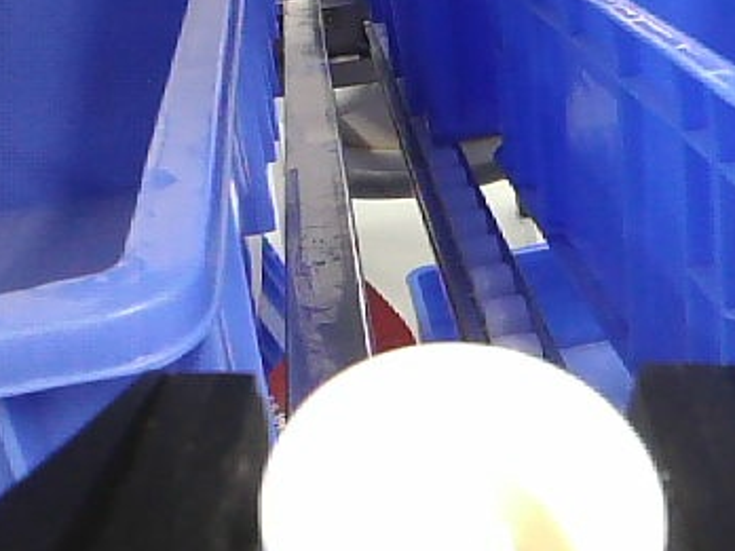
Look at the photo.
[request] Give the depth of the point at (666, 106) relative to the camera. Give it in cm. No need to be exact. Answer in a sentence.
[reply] Along the camera's viewing axis, the point at (666, 106) is 33 cm out.
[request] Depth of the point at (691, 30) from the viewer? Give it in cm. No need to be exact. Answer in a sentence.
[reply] Seen from the camera, the point at (691, 30) lies at a depth of 65 cm.
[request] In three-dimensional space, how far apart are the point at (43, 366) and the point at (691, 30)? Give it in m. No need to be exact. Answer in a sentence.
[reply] A string stretched from the point at (43, 366) to the point at (691, 30) would measure 0.55 m.
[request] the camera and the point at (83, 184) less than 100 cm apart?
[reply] yes
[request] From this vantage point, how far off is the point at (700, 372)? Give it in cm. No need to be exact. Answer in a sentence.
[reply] In this image, the depth of the point at (700, 372) is roughly 10 cm.
